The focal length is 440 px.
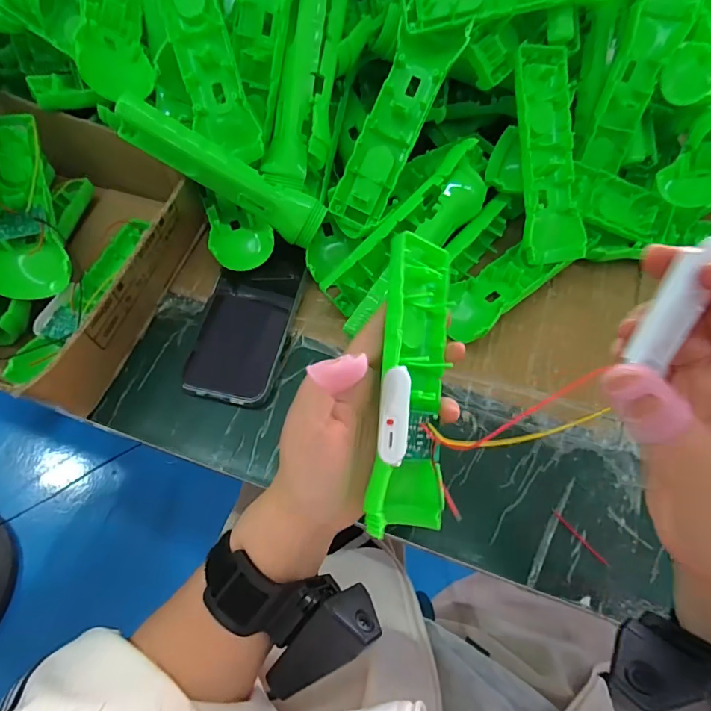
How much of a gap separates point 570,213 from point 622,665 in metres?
0.305

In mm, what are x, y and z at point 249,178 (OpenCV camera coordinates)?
(-81, -134, 338)

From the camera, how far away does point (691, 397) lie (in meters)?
0.183

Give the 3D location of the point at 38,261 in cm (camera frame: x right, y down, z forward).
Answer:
(-24.4, -7.2, 34.3)

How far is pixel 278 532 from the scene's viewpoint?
0.231 m

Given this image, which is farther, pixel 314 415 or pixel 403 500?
pixel 403 500

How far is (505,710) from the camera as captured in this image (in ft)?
1.094

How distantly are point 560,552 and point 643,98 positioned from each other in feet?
1.210

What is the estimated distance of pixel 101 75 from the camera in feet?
1.004

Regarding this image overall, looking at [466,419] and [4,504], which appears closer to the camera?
[466,419]

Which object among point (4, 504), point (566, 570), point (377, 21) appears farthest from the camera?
point (4, 504)

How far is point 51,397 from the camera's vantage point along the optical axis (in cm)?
30.2

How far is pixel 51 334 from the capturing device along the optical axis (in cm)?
33.3

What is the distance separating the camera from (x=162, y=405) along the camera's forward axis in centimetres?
34.7

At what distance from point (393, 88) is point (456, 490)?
0.308m

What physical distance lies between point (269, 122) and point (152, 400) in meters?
0.240

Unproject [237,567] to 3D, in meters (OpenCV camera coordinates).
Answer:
(-0.062, 0.112, 0.234)

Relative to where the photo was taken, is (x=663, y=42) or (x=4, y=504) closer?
(x=663, y=42)

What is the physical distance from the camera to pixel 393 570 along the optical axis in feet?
1.381

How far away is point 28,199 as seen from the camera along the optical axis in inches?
13.24

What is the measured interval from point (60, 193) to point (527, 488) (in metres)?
0.455

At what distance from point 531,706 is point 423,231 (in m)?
0.402

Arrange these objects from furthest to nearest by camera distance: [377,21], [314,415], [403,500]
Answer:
[377,21]
[403,500]
[314,415]
